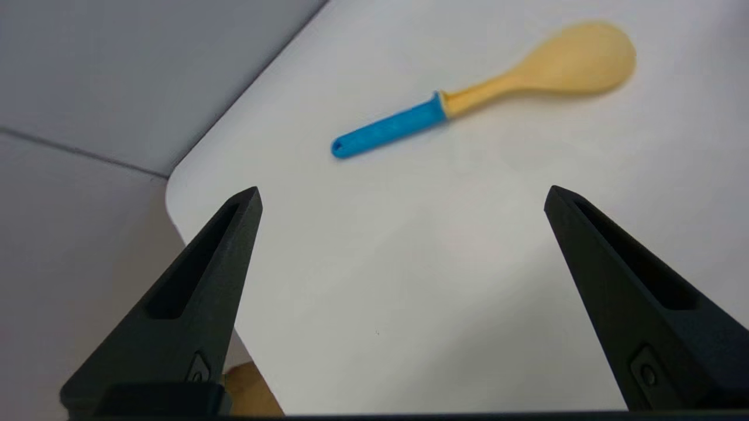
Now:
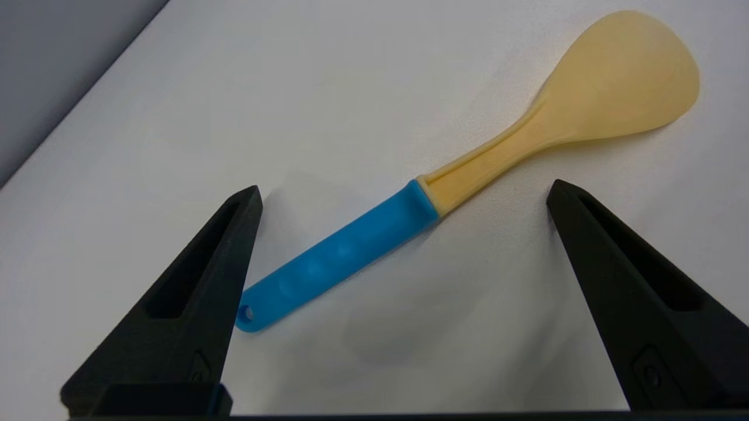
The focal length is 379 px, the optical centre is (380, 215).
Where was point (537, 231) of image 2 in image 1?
[504, 142]
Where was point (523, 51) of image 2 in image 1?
[512, 49]
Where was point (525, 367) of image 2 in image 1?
[487, 211]
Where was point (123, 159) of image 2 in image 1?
[305, 100]
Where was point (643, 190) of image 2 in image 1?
[567, 124]
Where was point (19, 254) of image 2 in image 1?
[253, 143]
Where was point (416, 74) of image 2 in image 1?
[453, 61]
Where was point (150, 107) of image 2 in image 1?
[321, 76]
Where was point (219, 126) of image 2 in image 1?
[352, 85]
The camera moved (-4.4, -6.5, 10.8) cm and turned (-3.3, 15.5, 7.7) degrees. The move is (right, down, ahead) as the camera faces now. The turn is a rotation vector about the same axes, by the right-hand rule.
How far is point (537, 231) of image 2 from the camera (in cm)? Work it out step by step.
In image 1: (504, 142)
Lens distortion: small
Corrected for the turn = (504, 142) rotated by (3.3, -15.5, -7.7) degrees = (387, 114)
Shift in x = 387 - 537 = -150 px
Pixels from centre = 387 - 380 = 7 px
Depth = (focal length * move right - pixels from centre * move ahead) / shift = (379 * (-4.4) - 7 * 10.8) / (-150) = (-1667.6 - 75.6) / (-150) = -1743.2 / (-150) = 11.6 cm
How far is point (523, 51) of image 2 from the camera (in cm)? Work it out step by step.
In image 1: (512, 49)
Lens distortion: small
Corrected for the turn = (512, 49) rotated by (3.3, -15.5, -7.7) degrees = (383, 22)
Shift in x = 383 - 523 = -140 px
Pixels from centre = 383 - 380 = 3 px
Depth = (focal length * move right - pixels from centre * move ahead) / shift = (379 * (-4.4) - 3 * 10.8) / (-140) = (-1667.6 - 32.4) / (-140) = -1700 / (-140) = 12.1 cm
